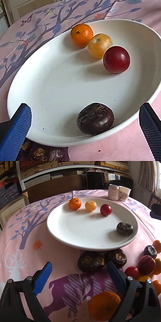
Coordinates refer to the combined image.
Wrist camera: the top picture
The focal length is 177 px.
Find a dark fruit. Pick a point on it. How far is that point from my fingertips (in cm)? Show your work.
Where the fingertips would meet: at (87, 108), depth ≈ 12.9 cm
Dark fruit: at (96, 119), depth ≈ 18.1 cm
Forward = object depth − fingertip depth = 18.1 − 12.9 = 5.2 cm
Right of the fingertips ≈ 1.0 cm
Down from the fingertips ≈ 2.7 cm
Total distance = √(forward² + right² + down²) = √(5.2² + 1.0² + 2.7²) = 5.9 cm
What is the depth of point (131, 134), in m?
0.186
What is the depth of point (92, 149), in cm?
19.0
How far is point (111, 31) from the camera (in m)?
0.330
